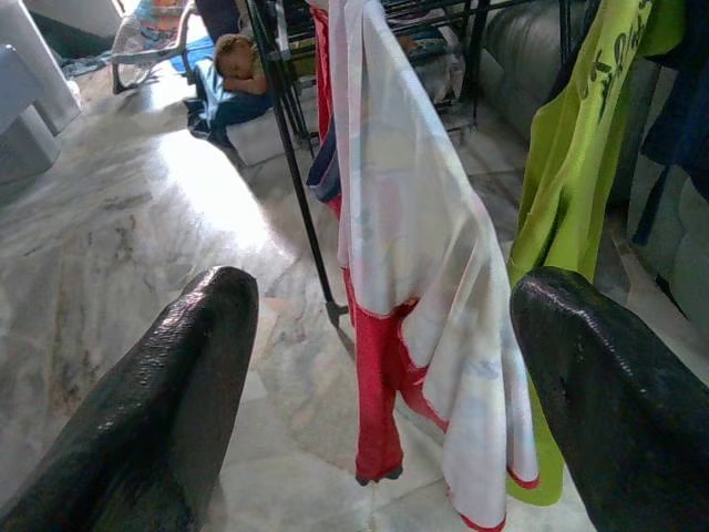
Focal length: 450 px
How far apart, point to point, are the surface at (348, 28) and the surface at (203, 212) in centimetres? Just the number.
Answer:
120.1
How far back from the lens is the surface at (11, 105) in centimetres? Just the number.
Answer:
39.8
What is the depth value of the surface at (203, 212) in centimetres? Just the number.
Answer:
137.6
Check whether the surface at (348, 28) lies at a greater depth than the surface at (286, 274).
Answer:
No.
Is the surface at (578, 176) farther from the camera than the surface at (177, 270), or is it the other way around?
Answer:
surface at (177, 270)
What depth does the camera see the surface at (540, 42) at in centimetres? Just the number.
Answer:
98.6
